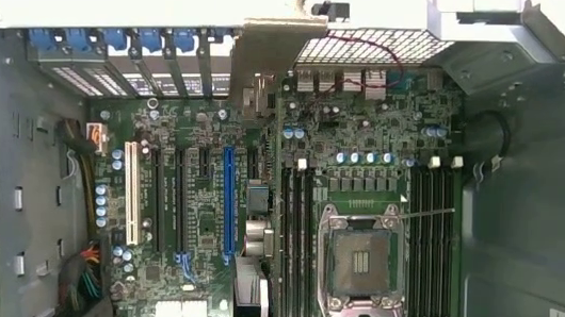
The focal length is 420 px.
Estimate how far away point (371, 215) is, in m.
0.367
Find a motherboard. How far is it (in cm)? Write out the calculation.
Location: (334, 187)
Endpoints: (97, 226), (458, 231)
Span in pixels = √((458 − 97)² + (231 − 226)²) = 361 px
True span ≈ 31.5 cm
Depth = focal length × true span / span in pixels = 420 × 31.5 / 361 = 36.6 cm
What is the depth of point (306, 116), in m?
0.360
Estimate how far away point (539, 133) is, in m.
0.279
